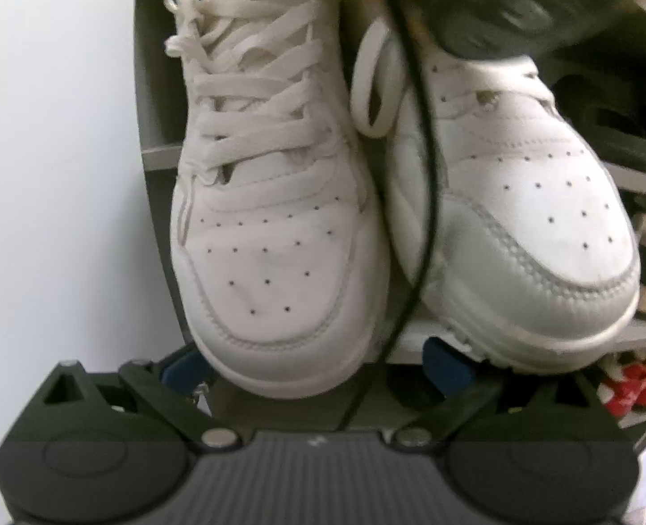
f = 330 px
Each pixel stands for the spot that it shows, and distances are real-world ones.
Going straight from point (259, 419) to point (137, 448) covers 38.6 centimetres.
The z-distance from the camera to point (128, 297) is 22.7 centimetres.
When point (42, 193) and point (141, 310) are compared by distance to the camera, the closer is point (42, 193).
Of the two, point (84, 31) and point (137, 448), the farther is point (84, 31).
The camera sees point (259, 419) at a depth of 39.5 centimetres.
